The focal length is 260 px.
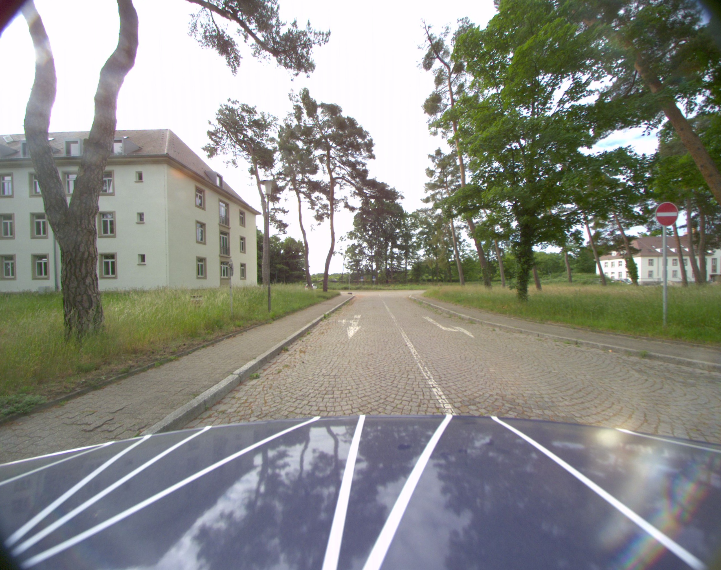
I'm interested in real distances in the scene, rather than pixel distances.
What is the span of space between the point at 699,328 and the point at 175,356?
11.7m

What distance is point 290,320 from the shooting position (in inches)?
420

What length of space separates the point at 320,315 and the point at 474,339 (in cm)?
717

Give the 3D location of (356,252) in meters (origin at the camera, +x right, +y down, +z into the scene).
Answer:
(-1.18, -9.47, 76.43)

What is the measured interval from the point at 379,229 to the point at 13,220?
68213 mm

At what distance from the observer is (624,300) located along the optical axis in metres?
7.87

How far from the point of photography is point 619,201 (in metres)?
9.02

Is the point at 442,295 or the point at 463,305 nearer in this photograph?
the point at 463,305

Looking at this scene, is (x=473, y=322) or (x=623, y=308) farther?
(x=473, y=322)

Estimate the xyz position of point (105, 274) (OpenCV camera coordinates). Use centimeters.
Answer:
(-2199, -84, 2236)

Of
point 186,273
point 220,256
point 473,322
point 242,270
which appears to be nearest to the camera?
point 473,322

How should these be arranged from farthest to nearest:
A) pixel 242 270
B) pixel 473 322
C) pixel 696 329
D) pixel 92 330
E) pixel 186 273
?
pixel 242 270, pixel 186 273, pixel 473 322, pixel 696 329, pixel 92 330

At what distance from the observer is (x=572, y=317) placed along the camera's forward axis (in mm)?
8357

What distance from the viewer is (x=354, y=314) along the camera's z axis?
12.9 m

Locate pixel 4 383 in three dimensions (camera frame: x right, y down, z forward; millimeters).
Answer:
(-4846, 1340, 3524)

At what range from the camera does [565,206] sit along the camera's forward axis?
11193 millimetres

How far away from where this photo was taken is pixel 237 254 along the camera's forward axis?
32.6 m

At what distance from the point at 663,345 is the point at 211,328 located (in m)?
11.2

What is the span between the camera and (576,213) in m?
9.96

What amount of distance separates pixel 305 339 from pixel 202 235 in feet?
80.5

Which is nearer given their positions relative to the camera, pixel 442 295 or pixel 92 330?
pixel 92 330

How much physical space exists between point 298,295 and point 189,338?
970 cm

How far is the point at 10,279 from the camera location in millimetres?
22397
